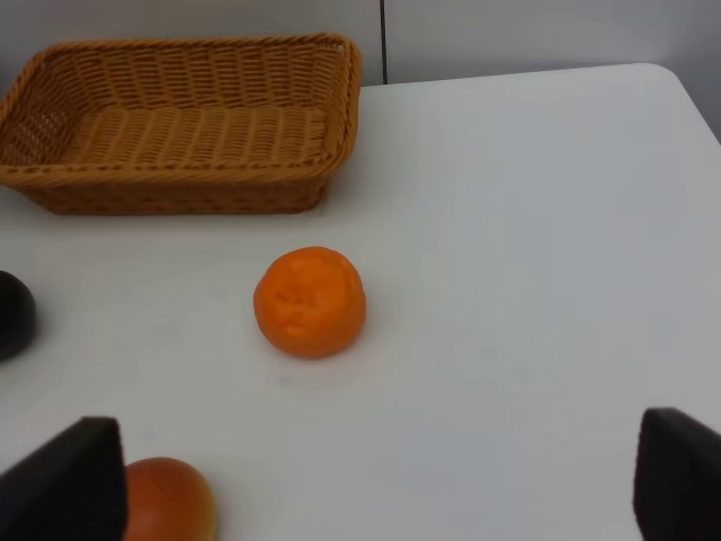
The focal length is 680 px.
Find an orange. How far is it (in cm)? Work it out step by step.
Position in the image: (309, 299)
Opposite edges: (257, 321), (361, 286)
Apparent span = sqrt((361 - 257)^2 + (321 - 286)^2) = 110 px
True span: about 7.1 cm
Depth = focal length * true span / apparent span = 680 * 7.1 / 110 = 43.9 cm
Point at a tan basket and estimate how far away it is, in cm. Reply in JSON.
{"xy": [159, 126], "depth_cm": 64.9}
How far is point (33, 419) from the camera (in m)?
0.437
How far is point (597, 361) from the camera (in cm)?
43.1
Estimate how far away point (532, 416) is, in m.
0.408
